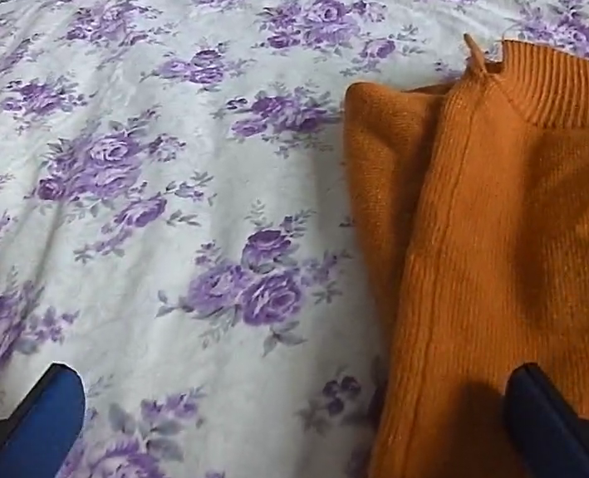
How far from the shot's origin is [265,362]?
149 mm

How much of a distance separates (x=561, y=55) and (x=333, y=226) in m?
0.142

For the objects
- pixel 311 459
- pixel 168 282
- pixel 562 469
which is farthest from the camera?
pixel 168 282

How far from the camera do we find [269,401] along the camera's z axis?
5.49 inches

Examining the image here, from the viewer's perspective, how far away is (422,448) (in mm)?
111

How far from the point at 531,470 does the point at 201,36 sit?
0.307 m

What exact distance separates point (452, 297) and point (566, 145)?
93 millimetres

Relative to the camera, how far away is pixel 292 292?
16.8cm

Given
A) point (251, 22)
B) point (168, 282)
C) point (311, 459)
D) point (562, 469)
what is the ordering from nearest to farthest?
point (562, 469), point (311, 459), point (168, 282), point (251, 22)

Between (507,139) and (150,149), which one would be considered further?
(150,149)

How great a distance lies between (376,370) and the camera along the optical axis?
141mm

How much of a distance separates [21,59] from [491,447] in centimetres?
37.1

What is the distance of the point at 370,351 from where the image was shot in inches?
5.73

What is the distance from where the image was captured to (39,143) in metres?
0.255

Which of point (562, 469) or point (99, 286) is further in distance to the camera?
point (99, 286)

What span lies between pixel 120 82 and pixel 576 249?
26.0 centimetres

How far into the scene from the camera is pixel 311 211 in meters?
0.195

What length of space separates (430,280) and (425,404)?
0.113 feet

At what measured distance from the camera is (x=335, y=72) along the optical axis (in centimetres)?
26.8

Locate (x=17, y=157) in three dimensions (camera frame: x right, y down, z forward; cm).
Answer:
(-15.0, -4.4, 24.6)

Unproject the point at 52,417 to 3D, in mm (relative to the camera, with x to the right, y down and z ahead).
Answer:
(-51, 38, 95)

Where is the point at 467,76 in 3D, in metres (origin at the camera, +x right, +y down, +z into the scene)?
(0.071, -0.066, 0.194)
